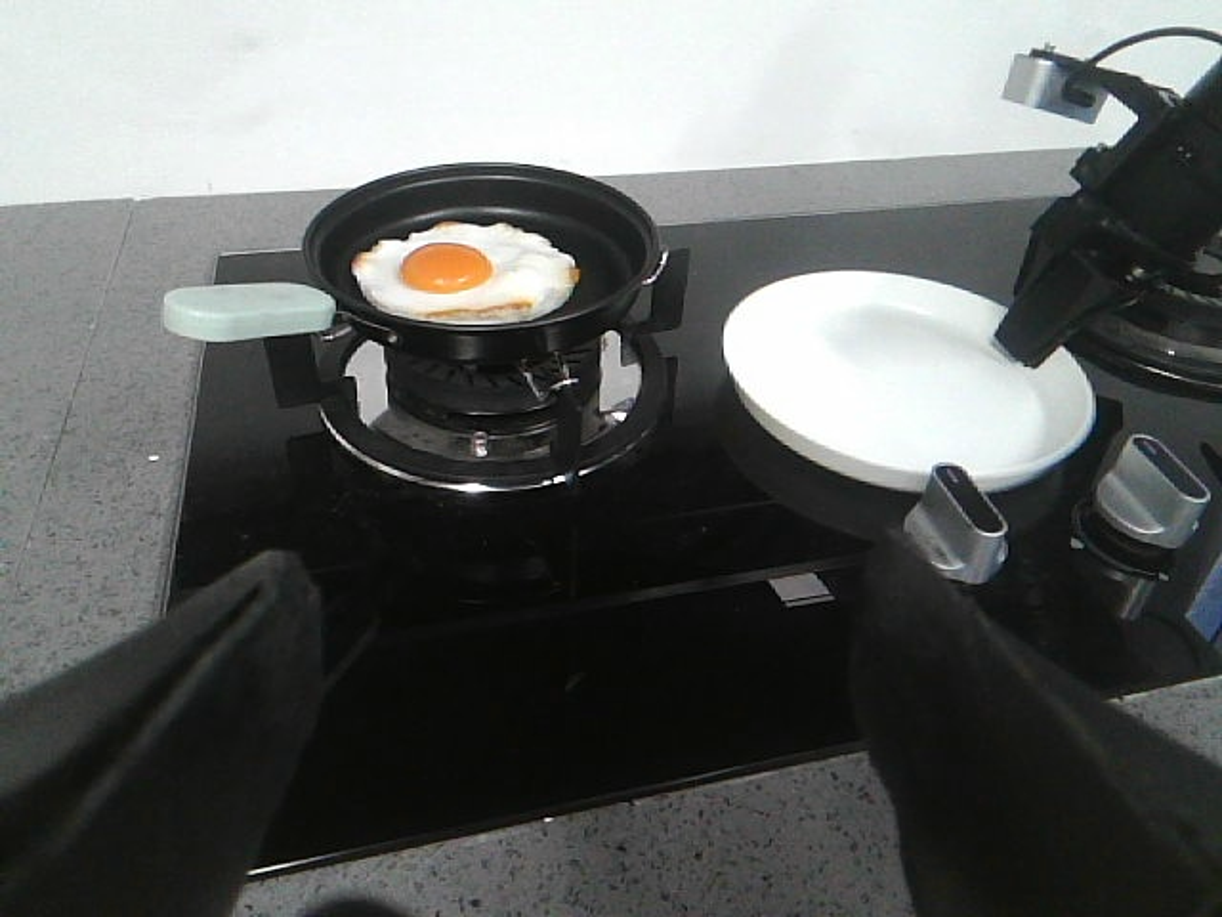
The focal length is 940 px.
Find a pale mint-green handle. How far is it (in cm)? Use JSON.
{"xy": [231, 310], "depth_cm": 33.0}
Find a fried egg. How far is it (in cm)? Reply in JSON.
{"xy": [455, 272], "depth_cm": 43.4}
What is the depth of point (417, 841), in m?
0.300
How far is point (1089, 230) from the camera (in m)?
0.451
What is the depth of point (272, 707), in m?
0.096
